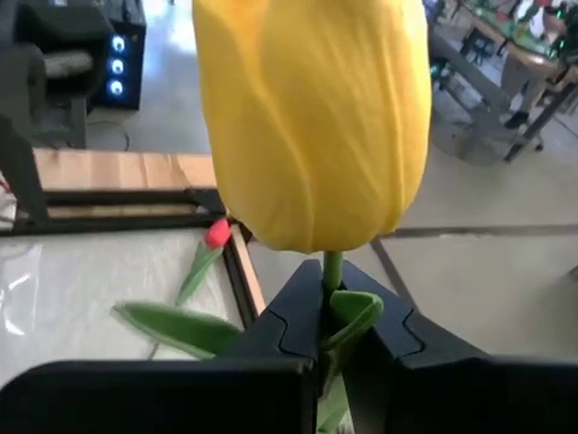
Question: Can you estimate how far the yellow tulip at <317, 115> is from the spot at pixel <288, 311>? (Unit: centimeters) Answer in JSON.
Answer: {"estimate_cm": 3.7}

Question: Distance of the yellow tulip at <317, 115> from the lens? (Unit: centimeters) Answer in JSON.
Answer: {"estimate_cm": 7.1}

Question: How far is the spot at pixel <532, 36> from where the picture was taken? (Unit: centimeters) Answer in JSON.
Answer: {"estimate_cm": 302.2}

